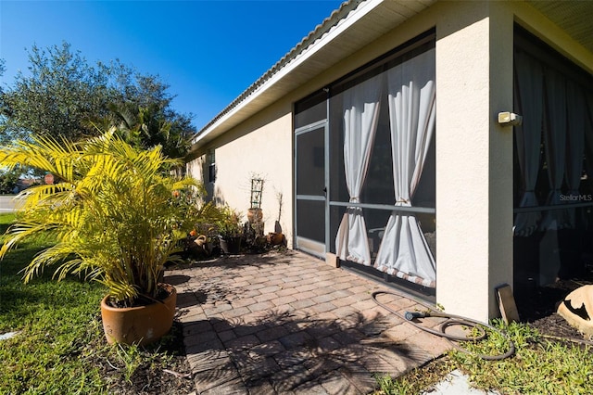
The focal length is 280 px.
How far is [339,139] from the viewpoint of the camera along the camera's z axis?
15.4ft

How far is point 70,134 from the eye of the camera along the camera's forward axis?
12430 millimetres

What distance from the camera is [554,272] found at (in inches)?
156

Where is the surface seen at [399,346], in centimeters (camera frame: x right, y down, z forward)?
(88, 126, 234)

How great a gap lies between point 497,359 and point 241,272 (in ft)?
11.4

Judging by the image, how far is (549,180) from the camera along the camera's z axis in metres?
3.90

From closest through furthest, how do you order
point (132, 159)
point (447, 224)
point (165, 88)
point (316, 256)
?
point (132, 159)
point (447, 224)
point (316, 256)
point (165, 88)

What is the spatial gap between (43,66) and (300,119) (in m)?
14.1

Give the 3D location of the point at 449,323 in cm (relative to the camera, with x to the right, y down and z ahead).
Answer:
(150, 123, 269)

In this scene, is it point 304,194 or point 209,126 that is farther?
point 209,126

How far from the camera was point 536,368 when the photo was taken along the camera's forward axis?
199cm

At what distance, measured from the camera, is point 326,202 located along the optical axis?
4.87 m

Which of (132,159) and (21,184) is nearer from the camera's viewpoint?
(132,159)

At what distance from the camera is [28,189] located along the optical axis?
2117 millimetres

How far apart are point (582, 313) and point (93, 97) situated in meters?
17.5

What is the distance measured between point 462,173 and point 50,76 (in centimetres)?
1703

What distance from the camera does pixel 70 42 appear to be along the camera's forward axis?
1307cm

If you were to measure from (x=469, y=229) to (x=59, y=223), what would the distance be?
3.60 meters

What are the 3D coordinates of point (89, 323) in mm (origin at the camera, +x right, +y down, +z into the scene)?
(-2126, 1289, 2824)

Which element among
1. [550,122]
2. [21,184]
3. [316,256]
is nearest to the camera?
[550,122]

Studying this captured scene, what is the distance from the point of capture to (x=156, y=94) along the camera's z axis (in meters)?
17.3

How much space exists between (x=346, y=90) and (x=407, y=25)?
1289mm

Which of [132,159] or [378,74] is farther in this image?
[378,74]
